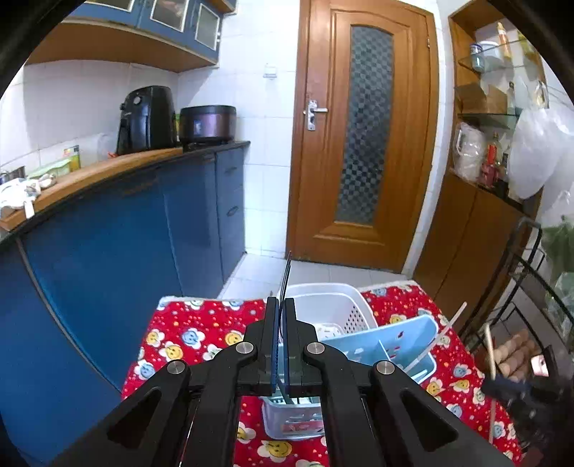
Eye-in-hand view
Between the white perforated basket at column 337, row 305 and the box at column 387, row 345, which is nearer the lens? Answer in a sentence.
In the comparison between the box at column 387, row 345 and the white perforated basket at column 337, row 305, the closer to the camera is the box.
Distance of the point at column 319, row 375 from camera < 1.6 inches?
no
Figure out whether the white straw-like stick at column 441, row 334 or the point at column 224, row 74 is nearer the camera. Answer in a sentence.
Of the point at column 224, row 74 and the white straw-like stick at column 441, row 334, the lower depth value goes to the white straw-like stick at column 441, row 334.
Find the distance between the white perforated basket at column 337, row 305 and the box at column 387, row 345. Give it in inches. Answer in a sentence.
The white perforated basket at column 337, row 305 and the box at column 387, row 345 sit about 5.5 inches from each other.
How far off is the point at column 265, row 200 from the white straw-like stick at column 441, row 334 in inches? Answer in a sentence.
The 3D distance between the white straw-like stick at column 441, row 334 and the point at column 265, row 200 comes to 51.1 inches.
